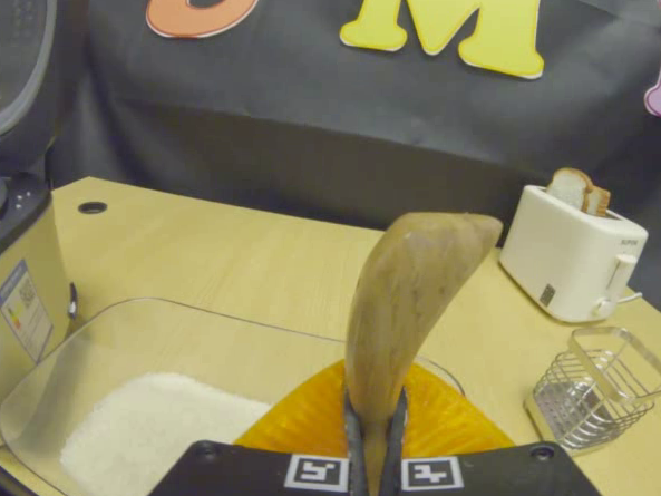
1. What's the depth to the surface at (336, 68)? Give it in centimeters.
57.3 cm.
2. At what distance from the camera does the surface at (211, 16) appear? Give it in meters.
0.582 m.
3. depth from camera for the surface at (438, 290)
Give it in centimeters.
9.3 cm.
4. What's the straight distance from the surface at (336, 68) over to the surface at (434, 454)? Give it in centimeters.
64.6 cm.
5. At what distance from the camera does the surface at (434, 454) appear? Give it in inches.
3.1 in.
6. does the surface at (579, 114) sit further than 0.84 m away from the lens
No.
